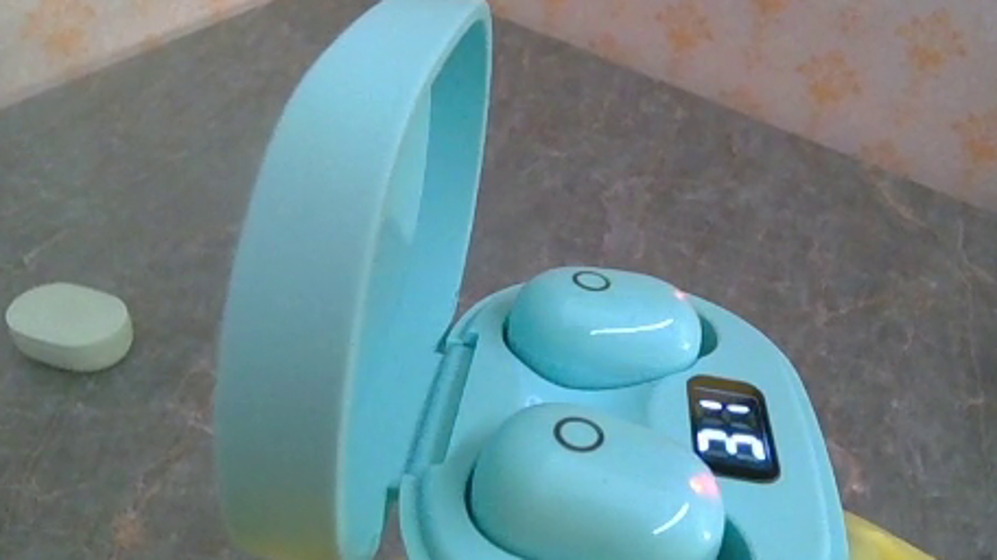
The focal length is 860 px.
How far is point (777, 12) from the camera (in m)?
0.748
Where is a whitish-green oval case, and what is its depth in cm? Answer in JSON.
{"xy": [68, 327], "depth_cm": 43.5}
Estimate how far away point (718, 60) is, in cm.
79.9
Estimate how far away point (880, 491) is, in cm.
46.4
